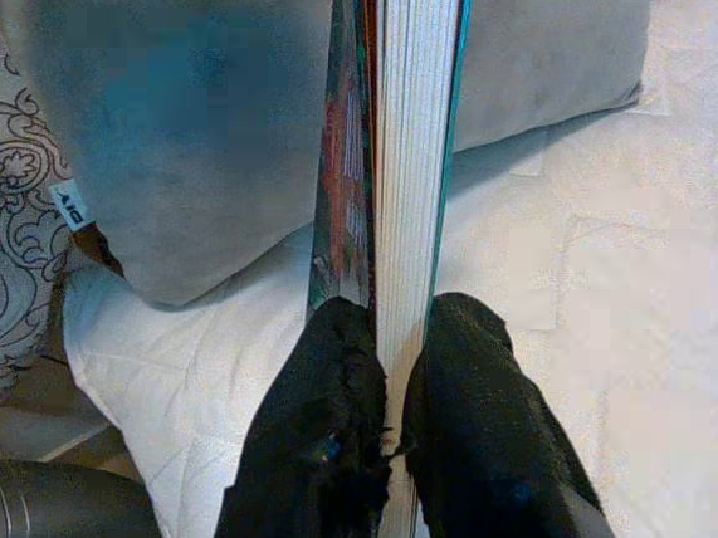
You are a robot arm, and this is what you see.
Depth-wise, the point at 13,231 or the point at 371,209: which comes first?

The point at 371,209.

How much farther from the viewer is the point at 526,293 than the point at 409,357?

Around 0.205m.

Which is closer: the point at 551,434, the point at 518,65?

The point at 551,434.

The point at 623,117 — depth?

Around 0.368m.

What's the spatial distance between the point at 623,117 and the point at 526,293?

Around 0.177m.

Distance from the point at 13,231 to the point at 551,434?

Around 0.332m.

